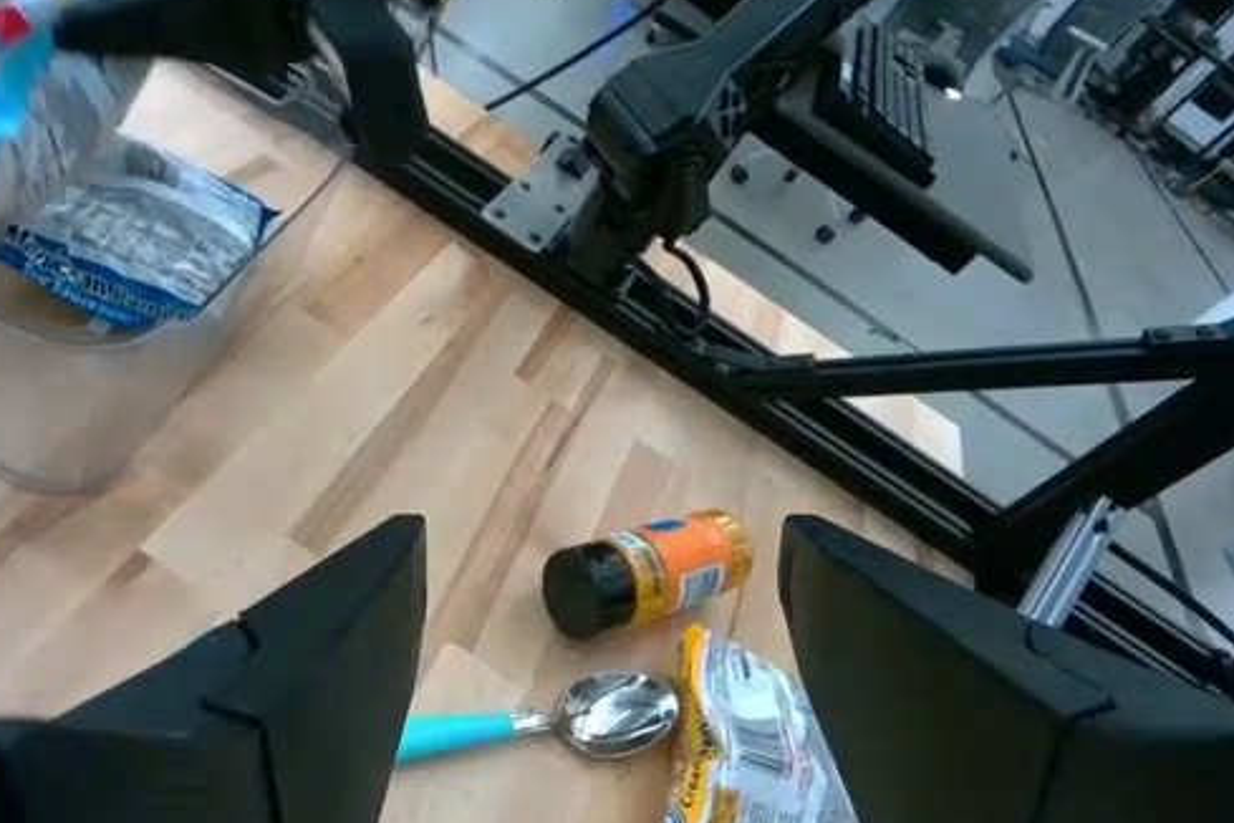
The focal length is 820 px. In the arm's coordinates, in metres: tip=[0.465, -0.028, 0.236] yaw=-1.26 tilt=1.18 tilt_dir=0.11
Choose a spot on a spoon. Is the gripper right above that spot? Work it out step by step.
Spoon: pixel (556, 723)
Going straight down, the gripper lands: below the image
Gap right in the image ≈ 0.117 m
Gap up in the image ≈ 0.093 m
Image right, in the arm's axes = (cos(yaw), sin(yaw)) = (cos(-1.26), sin(-1.26)) = (0.306, -0.952)
Image up, in the arm's axes = (-sin(yaw), cos(yaw)) = (0.952, 0.306)
Move = gap right · image right + gap up · image up = 0.117 · (0.306, -0.952) + 0.093 · (0.952, 0.306) = (0.124, -0.083) m
New position = tip + move = (0.465, -0.028) + (0.124, -0.083) = (0.589, -0.111) m
Length of the move = √(0.124² + (-0.083)²) = 0.149 m
Lined up (within 0.02 m)? 0.149 ≥ 0.02, so no
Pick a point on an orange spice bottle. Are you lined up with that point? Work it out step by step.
Orange spice bottle: pixel (644, 576)
Going straight down, the gripper lands: below the image
Gap right in the image ≈ 0.144 m
Gap up in the image ≈ 0.153 m
Image right, in the arm's axes = (cos(yaw), sin(yaw)) = (cos(-1.26), sin(-1.26)) = (0.306, -0.952)
Image up, in the arm's axes = (-sin(yaw), cos(yaw)) = (0.952, 0.306)
Move = gap right · image right + gap up · image up = 0.144 · (0.306, -0.952) + 0.153 · (0.952, 0.306) = (0.190, -0.090) m
New position = tip + move = (0.465, -0.028) + (0.190, -0.090) = (0.655, -0.118) m
Length of the move = √(0.190² + (-0.090)²) = 0.210 m
Lined up (within 0.02 m)? 0.210 ≥ 0.02, so no
